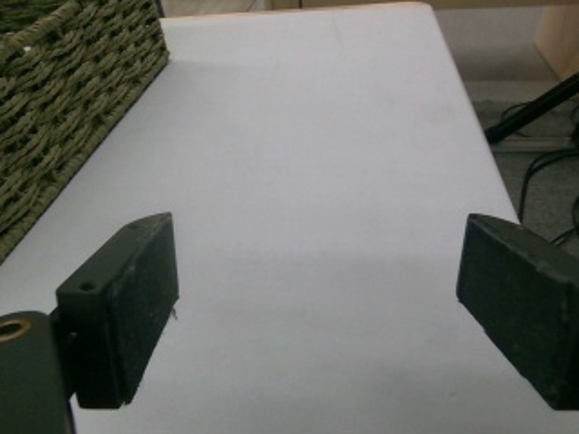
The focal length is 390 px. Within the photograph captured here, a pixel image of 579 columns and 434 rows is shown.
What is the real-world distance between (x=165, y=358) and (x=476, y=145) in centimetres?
18.6

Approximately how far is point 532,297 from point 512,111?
5.360ft

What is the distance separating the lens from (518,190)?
116.8 cm

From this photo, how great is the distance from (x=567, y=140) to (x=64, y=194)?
1.523 meters

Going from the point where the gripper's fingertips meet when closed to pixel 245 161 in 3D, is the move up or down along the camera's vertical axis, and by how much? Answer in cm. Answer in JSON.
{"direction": "up", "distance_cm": 3.7}

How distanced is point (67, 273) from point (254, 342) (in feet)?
0.308

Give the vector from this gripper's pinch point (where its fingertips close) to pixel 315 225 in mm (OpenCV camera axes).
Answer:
(4, -3, 70)

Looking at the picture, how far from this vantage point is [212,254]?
0.176 metres

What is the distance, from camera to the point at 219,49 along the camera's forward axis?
336 mm

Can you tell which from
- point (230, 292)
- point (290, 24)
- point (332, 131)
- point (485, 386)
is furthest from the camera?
point (290, 24)

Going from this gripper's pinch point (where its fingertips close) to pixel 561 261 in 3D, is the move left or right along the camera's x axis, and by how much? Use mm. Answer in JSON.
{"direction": "right", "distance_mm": 41}

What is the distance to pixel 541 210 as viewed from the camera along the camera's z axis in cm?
111.2

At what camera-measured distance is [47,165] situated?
20.0 cm

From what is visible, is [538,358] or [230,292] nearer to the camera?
[538,358]

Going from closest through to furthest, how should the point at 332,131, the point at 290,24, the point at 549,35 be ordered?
the point at 332,131
the point at 290,24
the point at 549,35

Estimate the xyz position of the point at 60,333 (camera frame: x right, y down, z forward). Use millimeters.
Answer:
(-38, 20, 65)

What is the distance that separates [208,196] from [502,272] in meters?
0.150

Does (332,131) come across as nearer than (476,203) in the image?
No

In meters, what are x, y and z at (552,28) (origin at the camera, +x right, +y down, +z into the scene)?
(1.096, -0.789, 1.633)

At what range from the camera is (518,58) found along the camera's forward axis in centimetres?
172.1

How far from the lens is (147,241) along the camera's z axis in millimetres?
80

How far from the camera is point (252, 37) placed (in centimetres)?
34.9

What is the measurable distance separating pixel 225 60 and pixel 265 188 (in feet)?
0.545

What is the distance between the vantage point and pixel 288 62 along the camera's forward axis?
12.04 inches

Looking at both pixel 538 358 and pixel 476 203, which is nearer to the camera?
pixel 538 358

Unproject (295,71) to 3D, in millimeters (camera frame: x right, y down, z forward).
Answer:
(5, -109, 293)

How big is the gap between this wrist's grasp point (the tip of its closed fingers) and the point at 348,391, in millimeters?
55
